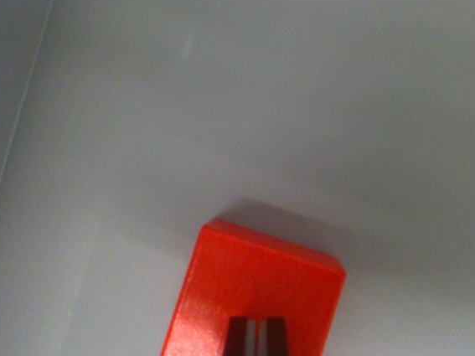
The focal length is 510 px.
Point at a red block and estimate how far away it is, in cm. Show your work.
Position in the image: (247, 272)
Edges: (182, 285), (329, 331)
Apparent size = √((329 − 182)² + (331 − 285)²) = 154 px
True size ≈ 4.4 cm
Distance from the camera = focal length × true size / apparent size = 510 × 4.4 / 154 = 14.6 cm
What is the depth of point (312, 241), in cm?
16.6
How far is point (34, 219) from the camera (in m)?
0.17
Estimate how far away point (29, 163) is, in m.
0.17
